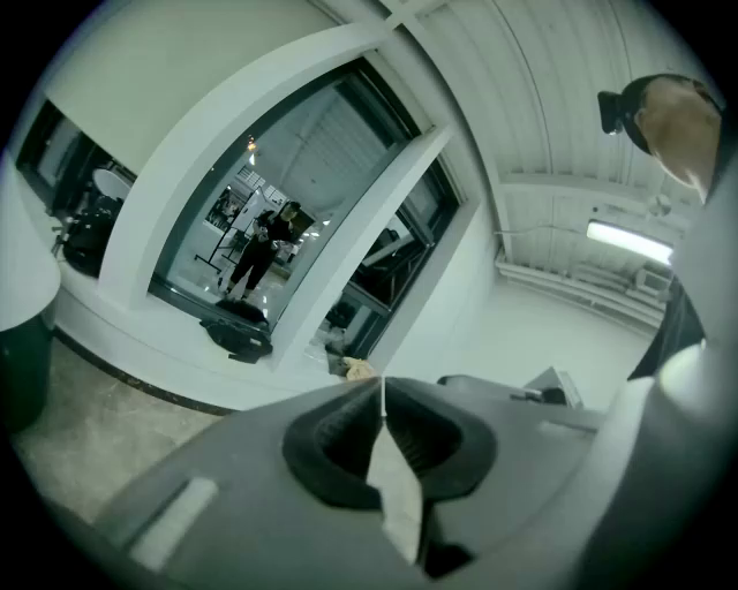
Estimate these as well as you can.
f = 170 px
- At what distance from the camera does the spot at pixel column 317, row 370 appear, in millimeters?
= 1130
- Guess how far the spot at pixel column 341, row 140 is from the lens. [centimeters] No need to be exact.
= 205
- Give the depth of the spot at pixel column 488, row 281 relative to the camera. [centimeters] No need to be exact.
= 223
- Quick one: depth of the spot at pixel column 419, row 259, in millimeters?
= 1596
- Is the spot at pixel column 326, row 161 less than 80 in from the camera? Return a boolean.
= false
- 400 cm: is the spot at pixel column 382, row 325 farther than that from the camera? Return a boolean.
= false
